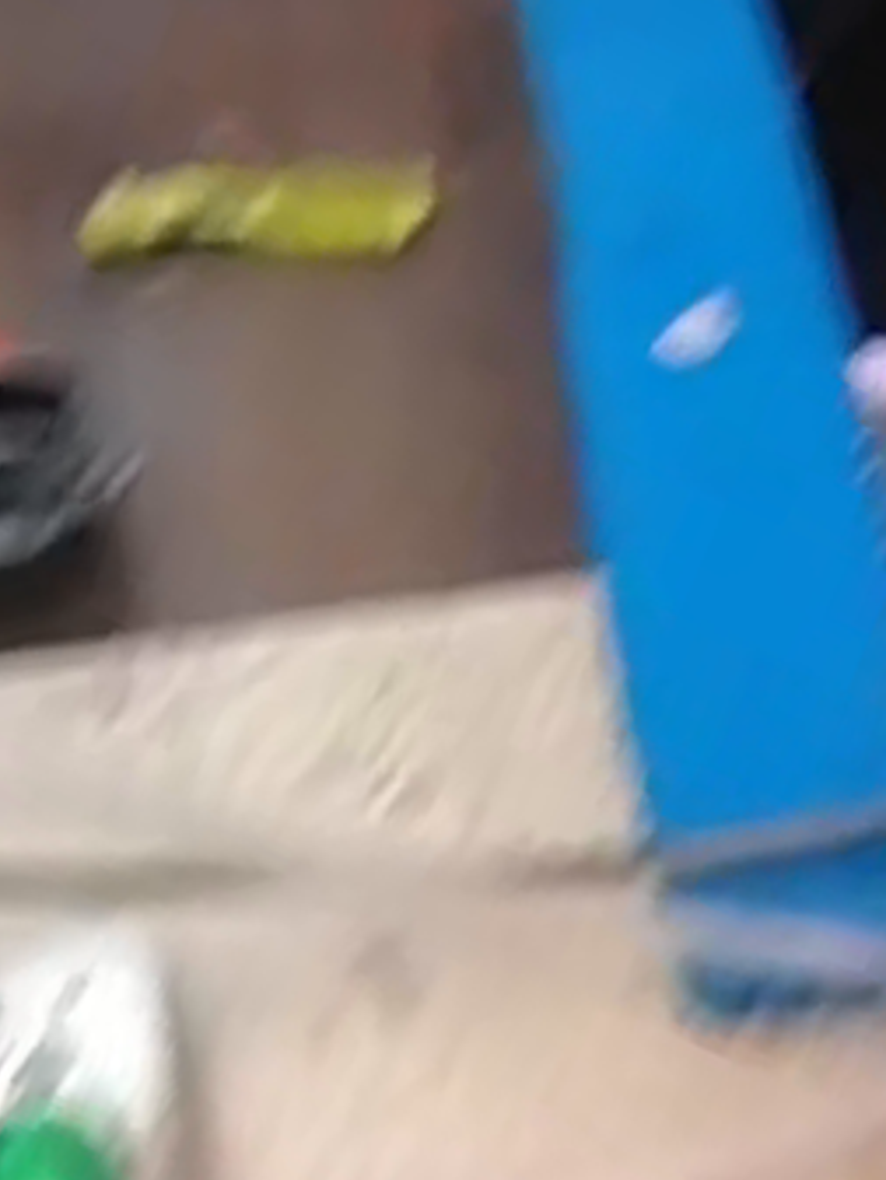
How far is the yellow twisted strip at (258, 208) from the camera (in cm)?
58.2
